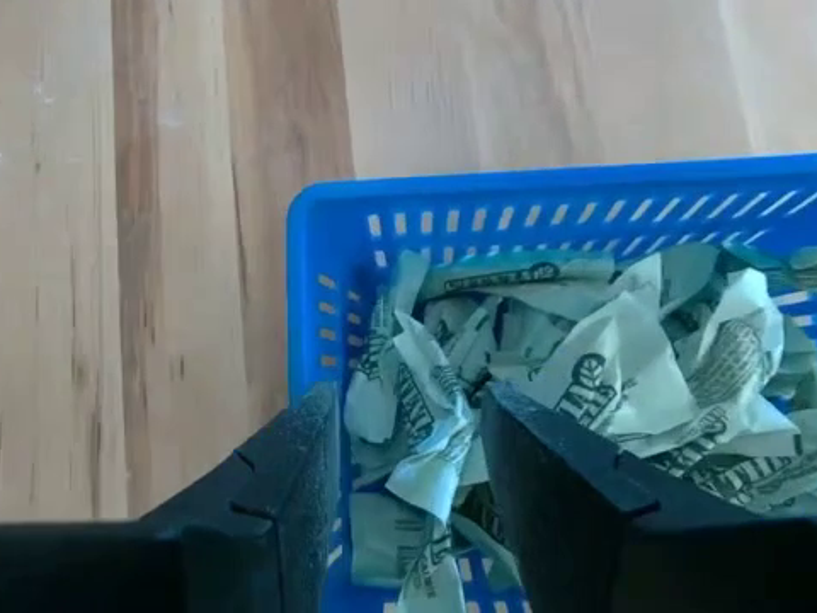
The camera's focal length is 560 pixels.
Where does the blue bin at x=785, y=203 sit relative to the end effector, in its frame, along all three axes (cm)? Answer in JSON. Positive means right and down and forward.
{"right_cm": 9.8, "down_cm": -3.1, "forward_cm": 4.8}
